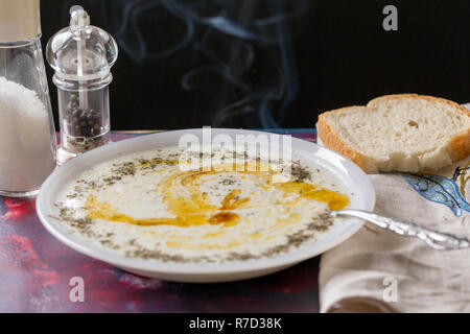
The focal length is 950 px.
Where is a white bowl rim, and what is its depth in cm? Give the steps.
Pixel: (196, 266)
Endpoints: (40, 216), (369, 210)
Size in pixels = √((369 − 40)² + (216 − 210)²) = 329 px
Real size ≈ 20.6 cm
Distance = focal length × real size / size in pixels = 950 × 20.6 / 329 = 59.5 cm
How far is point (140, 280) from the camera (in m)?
0.62
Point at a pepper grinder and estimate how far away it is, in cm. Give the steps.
Pixel: (81, 85)
Endpoints: (81, 7), (81, 151)
Size in pixels = 151 − 7 = 144 px
Real size ≈ 11.7 cm
Distance = focal length × real size / size in pixels = 950 × 11.7 / 144 = 77.2 cm
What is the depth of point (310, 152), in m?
0.74
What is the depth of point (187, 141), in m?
0.77
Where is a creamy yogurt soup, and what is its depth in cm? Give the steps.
Pixel: (201, 206)
Endpoints: (56, 208), (349, 201)
Size in pixels = √((349 − 56)² + (208 − 201)²) = 293 px
Real size ≈ 20.3 cm
Distance = focal length × real size / size in pixels = 950 × 20.3 / 293 = 65.8 cm
